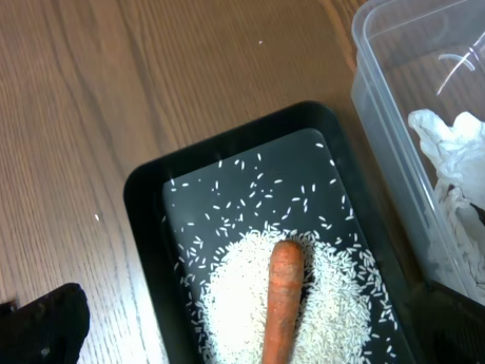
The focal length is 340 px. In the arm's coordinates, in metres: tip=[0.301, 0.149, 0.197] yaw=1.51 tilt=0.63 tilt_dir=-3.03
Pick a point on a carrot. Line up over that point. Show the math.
Carrot: pixel (287, 264)
Going straight down, the gripper lands at: (272, 260)
Error right in the picture ≈ 0.011 m
Error up in the picture ≈ -0.002 m
Picture right, in the arm's axes = (cos(yaw), sin(yaw)) = (cos(1.51), sin(1.51)) = (0.061, 0.998)
Picture up, in the arm's axes = (-sin(yaw), cos(yaw)) = (-0.998, 0.061)
Move = error right * picture right + error up * picture up = 0.011 * (0.061, 0.998) + (-0.002) * (-0.998, 0.061) = (0.003, 0.011) m
Goal = tip + move = (0.301, 0.149) + (0.003, 0.011) = (0.304, 0.160) m
Distance to move = sqrt(0.003^2 + 0.011^2) = 0.011 m
Lined up already (within 0.02 m)? 0.011 < 0.02, so yes
